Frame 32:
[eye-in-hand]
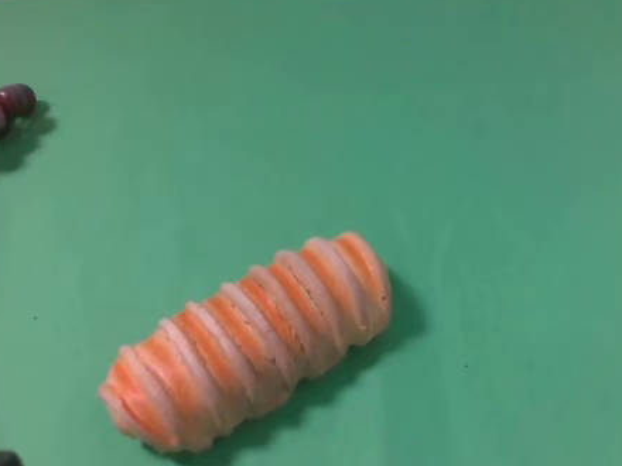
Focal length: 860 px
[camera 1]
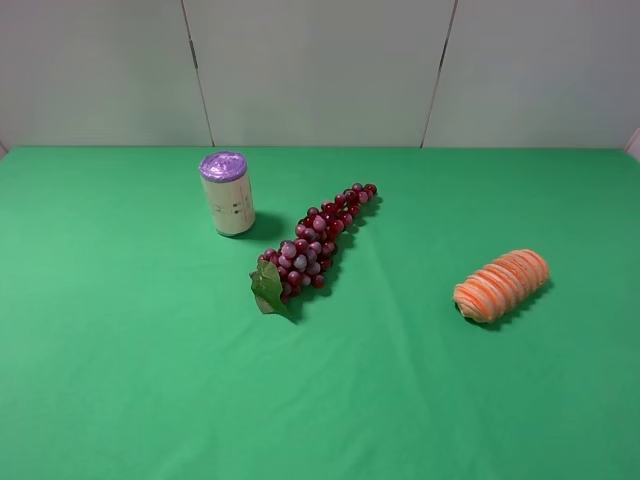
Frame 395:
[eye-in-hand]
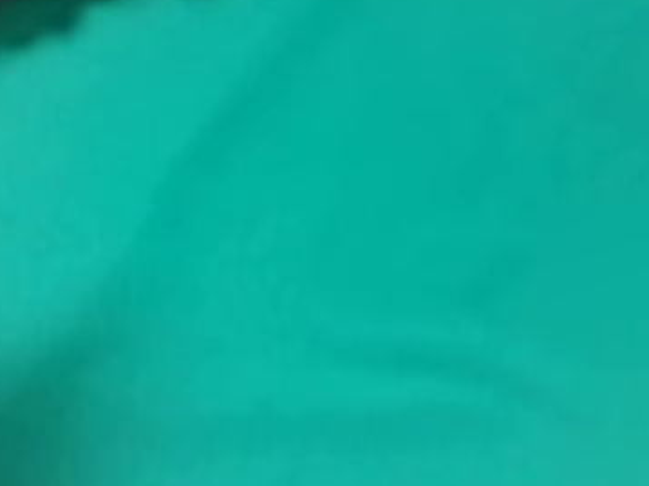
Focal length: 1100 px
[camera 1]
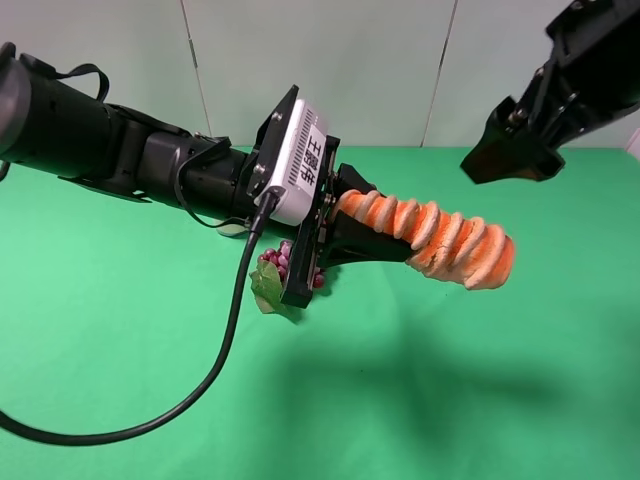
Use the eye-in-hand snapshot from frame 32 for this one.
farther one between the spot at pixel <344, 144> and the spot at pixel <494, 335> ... The spot at pixel <344, 144>.
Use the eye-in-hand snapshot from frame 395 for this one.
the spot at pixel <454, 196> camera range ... 16.0 inches.
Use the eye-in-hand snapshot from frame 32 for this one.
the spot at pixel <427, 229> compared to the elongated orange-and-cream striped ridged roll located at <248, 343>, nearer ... The elongated orange-and-cream striped ridged roll located at <248, 343>.
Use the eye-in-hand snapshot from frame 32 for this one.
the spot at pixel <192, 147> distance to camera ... 21.3 inches.
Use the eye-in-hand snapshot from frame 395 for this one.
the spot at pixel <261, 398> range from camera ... 15.0 inches.
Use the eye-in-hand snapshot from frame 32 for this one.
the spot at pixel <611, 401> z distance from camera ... 15.6 inches.
